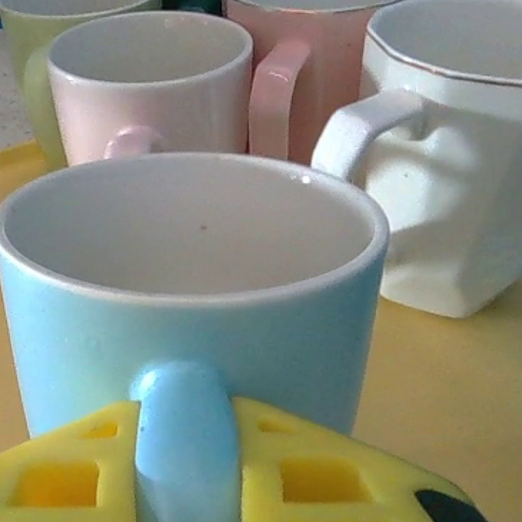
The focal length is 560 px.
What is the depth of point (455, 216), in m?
0.189
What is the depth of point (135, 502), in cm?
6.2
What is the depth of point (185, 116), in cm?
19.3
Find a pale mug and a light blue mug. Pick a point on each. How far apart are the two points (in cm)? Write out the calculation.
Pale mug: at (476, 135), depth ≈ 16.8 cm
Light blue mug: at (178, 282), depth ≈ 15.9 cm
Difference across the image ≈ 10.0 cm
Depth difference = 16.8 - 15.9 = 0.9 cm
Straight-line distance = √(difference across the image² + depth difference²) = √(10.0² + 0.9²) = 10.0 cm
